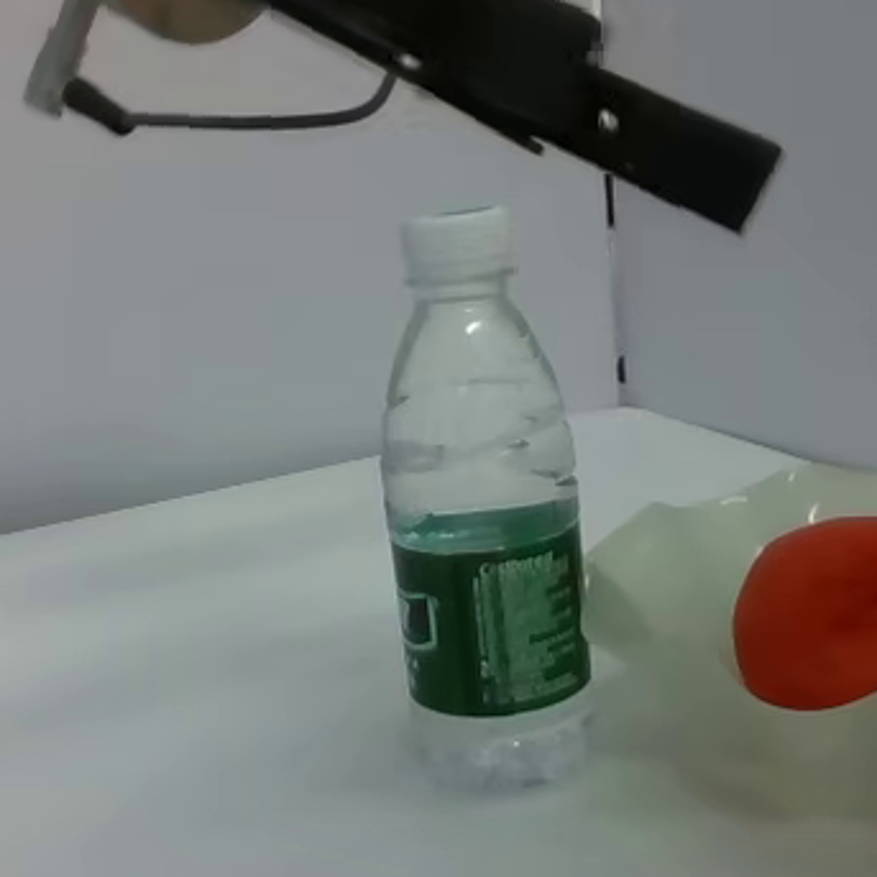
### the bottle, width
Maybe 5.8 centimetres.

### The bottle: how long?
Around 17.7 centimetres, longest side.

